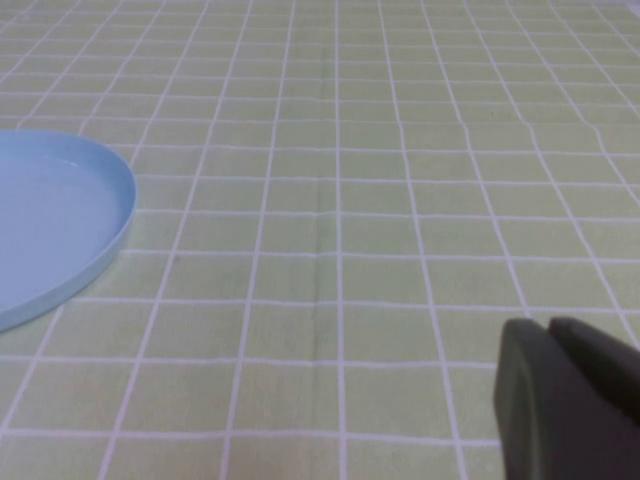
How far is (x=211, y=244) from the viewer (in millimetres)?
370

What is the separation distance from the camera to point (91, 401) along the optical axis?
0.922 feet

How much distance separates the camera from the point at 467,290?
0.342 meters

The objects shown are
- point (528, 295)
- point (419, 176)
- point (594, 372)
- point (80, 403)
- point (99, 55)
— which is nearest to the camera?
point (594, 372)

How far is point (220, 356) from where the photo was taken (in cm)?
30.2

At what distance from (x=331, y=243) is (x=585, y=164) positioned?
209mm

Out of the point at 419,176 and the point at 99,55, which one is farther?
the point at 99,55

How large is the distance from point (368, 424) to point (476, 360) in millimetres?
68

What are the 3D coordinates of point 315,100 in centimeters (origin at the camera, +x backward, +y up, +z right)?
(-52.3, 13.1, -0.2)

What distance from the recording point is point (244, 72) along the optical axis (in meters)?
0.565

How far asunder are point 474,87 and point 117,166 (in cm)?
31.8

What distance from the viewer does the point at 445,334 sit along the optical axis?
1.035 feet

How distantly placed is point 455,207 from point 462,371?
5.48 inches

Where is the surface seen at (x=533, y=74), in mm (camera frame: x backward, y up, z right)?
(-566, 165, 199)

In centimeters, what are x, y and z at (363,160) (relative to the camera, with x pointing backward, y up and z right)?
(-44.7, 6.8, 3.3)

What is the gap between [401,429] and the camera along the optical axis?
0.891ft

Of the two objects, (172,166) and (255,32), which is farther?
(255,32)

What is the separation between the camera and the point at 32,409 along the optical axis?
277 millimetres

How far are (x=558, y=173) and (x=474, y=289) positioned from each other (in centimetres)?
14.8

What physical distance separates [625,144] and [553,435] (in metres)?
0.453

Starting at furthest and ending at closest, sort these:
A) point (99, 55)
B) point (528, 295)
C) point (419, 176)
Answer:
point (99, 55) → point (419, 176) → point (528, 295)

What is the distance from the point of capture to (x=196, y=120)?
0.492 m
